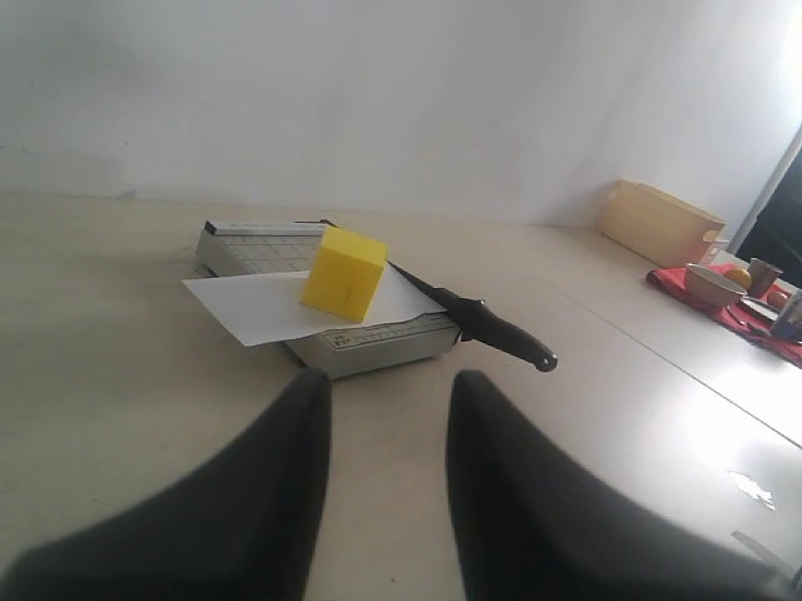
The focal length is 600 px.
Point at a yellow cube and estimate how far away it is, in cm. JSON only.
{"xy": [348, 262], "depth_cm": 53.3}
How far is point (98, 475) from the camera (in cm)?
35.7
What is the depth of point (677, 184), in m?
1.742
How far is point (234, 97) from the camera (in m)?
0.730
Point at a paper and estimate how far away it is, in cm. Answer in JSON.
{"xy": [260, 307], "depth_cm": 51.7}
